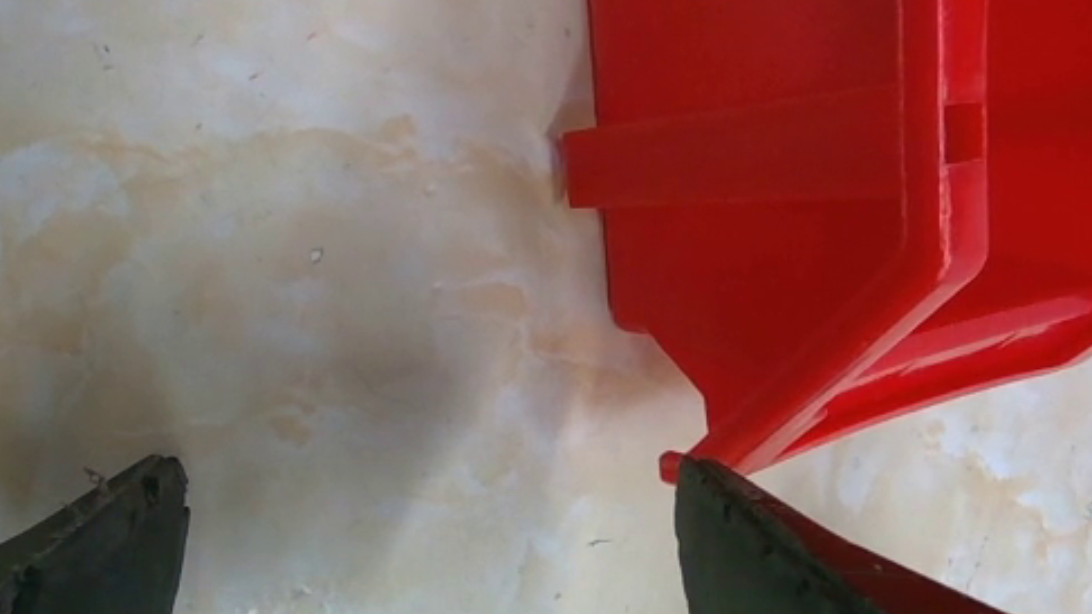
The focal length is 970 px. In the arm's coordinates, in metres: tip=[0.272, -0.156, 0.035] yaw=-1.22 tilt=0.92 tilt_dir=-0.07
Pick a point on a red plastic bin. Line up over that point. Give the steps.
Red plastic bin: pixel (981, 48)
Going straight down, the gripper lands at: (362, 459)
Offset right in the image ~ 0.048 m
Offset up in the image ~ 0.059 m
Image right, in the arm's axes = (cos(yaw), sin(yaw)) = (cos(-1.22), sin(-1.22)) = (0.344, -0.939)
Image up, in the arm's axes = (-sin(yaw), cos(yaw)) = (0.939, 0.344)
Move = offset right * image right + offset up * image up = 0.048 * (0.344, -0.939) + 0.059 * (0.939, 0.344) = (0.072, -0.025) m
Target = tip + move = (0.272, -0.156) + (0.072, -0.025) = (0.344, -0.181) m
Distance to move = sqrt(0.072**2 + (-0.025)**2) = 0.076 m
Lined up before moving (within 0.02 m)? 0.076 >= 0.02, so no
